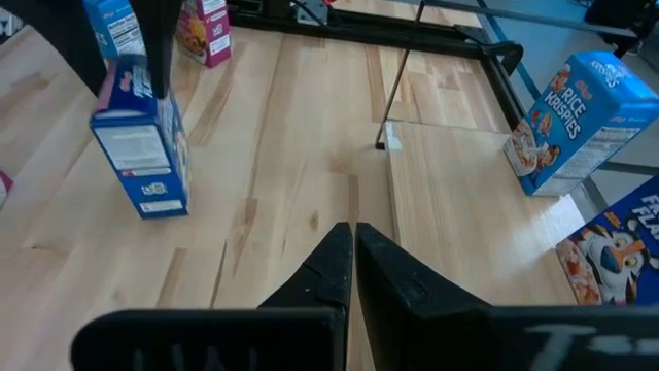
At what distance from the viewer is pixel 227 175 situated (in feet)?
1.21

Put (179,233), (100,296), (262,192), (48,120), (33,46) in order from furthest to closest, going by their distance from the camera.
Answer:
1. (33,46)
2. (48,120)
3. (262,192)
4. (179,233)
5. (100,296)

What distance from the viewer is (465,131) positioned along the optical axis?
39.6 cm

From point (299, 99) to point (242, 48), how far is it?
147mm

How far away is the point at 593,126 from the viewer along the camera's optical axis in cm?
26.8

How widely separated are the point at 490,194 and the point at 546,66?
267.1cm

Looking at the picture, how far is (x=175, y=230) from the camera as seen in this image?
32.0cm

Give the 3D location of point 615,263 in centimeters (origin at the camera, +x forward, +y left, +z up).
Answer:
(24.7, -21.5, -5.9)

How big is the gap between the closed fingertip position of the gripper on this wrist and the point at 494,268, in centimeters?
22.9

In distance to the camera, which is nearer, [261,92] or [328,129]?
[328,129]

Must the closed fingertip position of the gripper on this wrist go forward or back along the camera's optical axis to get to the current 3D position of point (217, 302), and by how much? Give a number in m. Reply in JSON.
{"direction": "forward", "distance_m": 0.174}

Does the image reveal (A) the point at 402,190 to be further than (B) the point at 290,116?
No

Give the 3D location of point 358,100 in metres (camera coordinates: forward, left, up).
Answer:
(0.480, -0.046, 0.120)

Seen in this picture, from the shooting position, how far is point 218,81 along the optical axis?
46.5cm

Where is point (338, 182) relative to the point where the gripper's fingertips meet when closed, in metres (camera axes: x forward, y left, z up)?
(0.271, -0.002, 0.020)

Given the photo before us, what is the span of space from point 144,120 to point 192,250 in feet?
0.44

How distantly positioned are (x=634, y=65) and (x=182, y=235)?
3428mm

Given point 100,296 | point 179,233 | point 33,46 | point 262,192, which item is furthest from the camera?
point 33,46

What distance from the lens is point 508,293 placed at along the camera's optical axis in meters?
0.27

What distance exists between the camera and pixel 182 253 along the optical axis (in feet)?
1.00

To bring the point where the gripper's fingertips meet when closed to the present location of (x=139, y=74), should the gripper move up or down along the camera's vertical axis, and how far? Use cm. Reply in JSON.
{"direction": "up", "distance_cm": 9.7}

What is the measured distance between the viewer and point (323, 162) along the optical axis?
0.40 metres

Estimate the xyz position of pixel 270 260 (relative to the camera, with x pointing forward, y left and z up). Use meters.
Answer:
(0.313, 0.053, -0.071)

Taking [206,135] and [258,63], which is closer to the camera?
[206,135]

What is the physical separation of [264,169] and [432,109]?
268 millimetres

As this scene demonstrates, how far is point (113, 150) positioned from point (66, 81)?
0.944 ft

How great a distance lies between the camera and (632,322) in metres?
0.04
